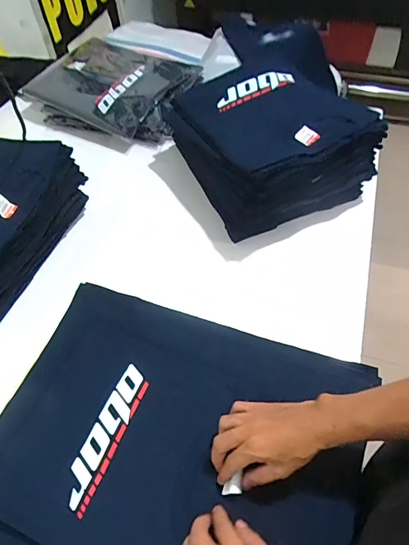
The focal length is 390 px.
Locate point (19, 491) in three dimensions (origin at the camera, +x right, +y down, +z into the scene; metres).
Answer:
(-0.239, 0.284, 0.507)

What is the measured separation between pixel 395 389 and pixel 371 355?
1.26m

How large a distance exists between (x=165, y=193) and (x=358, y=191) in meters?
0.40

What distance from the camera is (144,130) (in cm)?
93.0

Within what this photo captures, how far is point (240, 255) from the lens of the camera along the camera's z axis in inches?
29.34

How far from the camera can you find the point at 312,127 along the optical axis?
73.0 cm

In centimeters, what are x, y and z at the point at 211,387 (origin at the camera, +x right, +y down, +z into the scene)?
(1.1, 17.4, 59.7)

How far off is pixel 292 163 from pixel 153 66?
1.929 feet

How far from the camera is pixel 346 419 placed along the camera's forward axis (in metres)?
0.46

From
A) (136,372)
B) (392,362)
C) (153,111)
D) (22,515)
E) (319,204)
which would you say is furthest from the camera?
(392,362)

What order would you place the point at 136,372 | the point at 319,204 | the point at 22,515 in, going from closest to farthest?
the point at 22,515
the point at 136,372
the point at 319,204

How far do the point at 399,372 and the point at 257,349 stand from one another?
1.21 metres

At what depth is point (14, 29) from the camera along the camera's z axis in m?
1.54

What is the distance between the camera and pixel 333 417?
46.9cm

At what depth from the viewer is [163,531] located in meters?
0.50

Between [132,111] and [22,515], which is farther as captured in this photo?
[132,111]

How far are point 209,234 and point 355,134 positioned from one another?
1.061 ft

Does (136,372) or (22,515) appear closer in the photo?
(22,515)

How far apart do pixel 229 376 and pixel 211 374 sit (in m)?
0.03

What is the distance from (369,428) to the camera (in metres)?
0.45

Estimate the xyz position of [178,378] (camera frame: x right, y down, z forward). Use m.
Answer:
(-0.040, 0.163, 0.606)

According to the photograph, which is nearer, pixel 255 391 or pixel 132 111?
pixel 255 391

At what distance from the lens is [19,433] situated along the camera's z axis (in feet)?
1.78
